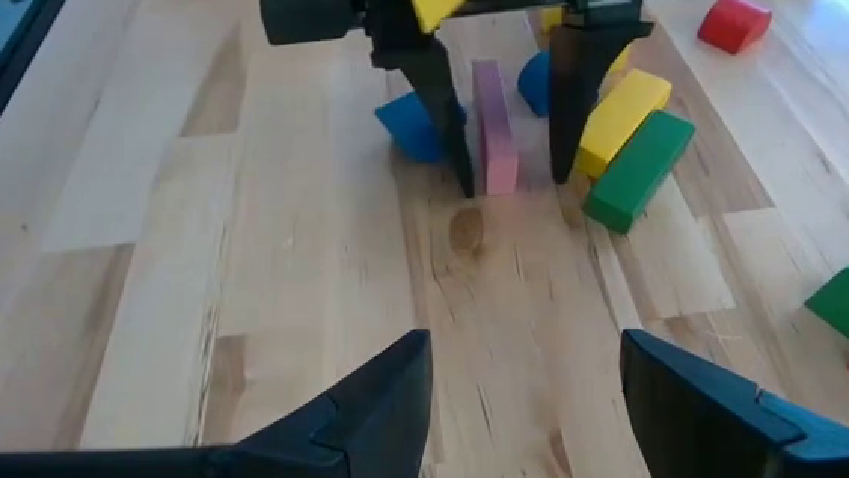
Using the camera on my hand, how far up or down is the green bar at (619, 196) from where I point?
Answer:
up: 0.5cm
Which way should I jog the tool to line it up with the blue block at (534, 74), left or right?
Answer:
right
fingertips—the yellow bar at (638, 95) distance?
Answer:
roughly 20.3cm
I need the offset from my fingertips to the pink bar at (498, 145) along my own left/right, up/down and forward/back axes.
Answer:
left: 0.5cm, then up: 2.7cm, then forward: 14.2cm
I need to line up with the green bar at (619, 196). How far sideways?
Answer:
right: 5.1cm
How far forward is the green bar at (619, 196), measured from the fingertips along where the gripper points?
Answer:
roughly 12.7cm
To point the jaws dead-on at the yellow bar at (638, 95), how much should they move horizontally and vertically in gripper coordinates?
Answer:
right: 7.2cm, then up: 4.8cm
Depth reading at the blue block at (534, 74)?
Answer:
roughly 27.4cm
